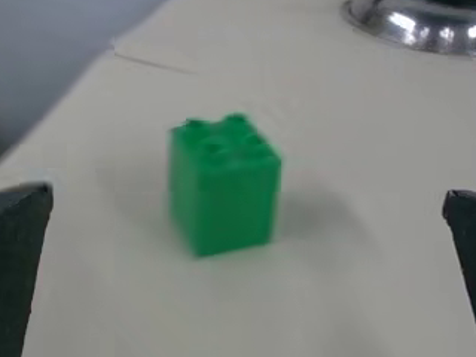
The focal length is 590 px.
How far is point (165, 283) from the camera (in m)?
0.245
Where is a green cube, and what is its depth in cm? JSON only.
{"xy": [225, 167], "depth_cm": 23.5}
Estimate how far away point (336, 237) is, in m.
0.269
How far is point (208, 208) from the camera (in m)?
0.243
